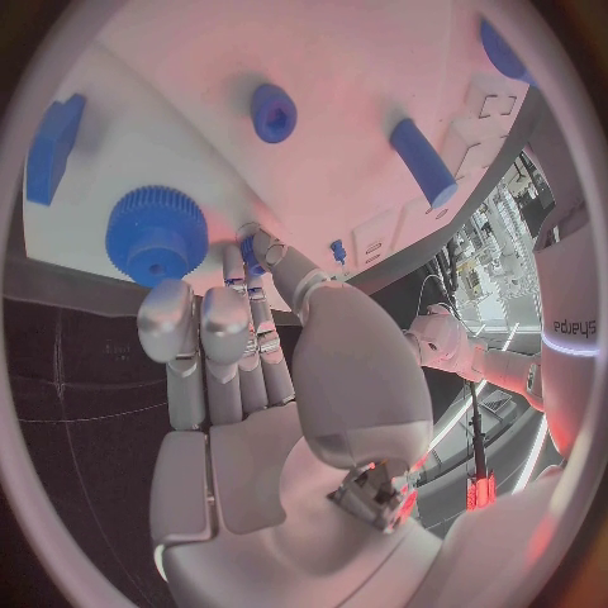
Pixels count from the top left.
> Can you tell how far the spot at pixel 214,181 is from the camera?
7.2 cm.
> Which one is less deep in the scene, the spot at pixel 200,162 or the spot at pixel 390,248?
The spot at pixel 200,162.
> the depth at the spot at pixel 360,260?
23.5 cm.
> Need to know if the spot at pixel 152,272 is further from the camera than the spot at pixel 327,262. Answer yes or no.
No.
